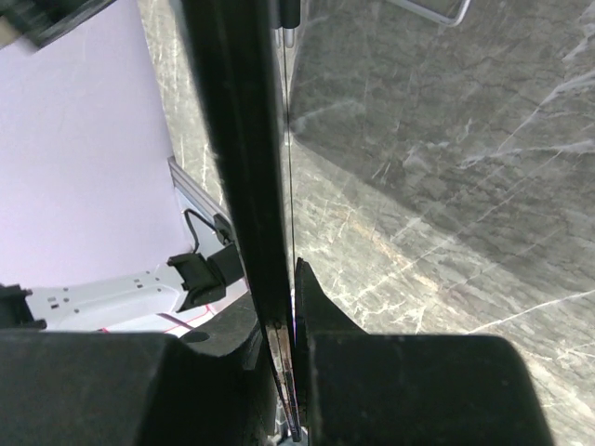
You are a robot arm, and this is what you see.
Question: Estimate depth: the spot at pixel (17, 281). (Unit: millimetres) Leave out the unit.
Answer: 713

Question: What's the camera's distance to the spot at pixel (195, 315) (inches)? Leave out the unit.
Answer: 32.9

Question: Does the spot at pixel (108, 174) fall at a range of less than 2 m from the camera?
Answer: Yes.

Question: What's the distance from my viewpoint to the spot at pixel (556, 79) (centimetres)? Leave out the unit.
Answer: 19.2

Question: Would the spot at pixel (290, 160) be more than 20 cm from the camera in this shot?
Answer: Yes.

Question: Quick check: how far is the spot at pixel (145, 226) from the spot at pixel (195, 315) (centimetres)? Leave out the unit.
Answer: 23.7

